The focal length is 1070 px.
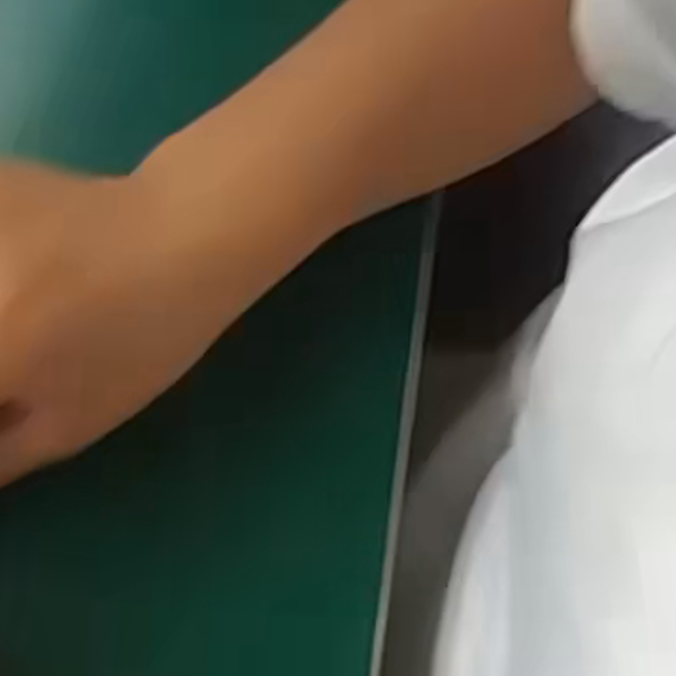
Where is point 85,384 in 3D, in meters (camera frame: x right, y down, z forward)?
(-0.065, 0.012, 0.274)

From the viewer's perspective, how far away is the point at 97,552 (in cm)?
32.0

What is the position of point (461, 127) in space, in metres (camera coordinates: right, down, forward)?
(0.040, -0.069, 0.354)

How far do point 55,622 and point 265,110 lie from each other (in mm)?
165

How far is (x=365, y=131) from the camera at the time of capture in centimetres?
34.1

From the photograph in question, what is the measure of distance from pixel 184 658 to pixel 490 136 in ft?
0.624

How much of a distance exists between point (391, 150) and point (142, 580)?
0.154 meters

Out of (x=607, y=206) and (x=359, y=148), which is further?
(x=359, y=148)

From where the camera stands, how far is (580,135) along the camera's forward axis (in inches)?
15.03

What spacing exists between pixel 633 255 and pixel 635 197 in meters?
0.051

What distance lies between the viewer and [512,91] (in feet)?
1.151

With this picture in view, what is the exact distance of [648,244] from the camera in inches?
10.05

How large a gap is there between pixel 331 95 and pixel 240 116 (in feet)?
0.099

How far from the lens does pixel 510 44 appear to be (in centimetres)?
34.3

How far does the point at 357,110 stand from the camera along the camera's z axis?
337mm

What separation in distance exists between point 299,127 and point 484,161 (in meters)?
0.070

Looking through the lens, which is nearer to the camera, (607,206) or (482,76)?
(607,206)

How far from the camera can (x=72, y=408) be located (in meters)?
0.278

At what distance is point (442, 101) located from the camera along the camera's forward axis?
1.134 ft

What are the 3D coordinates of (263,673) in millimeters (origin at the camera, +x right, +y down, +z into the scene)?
(-23, 96, 324)
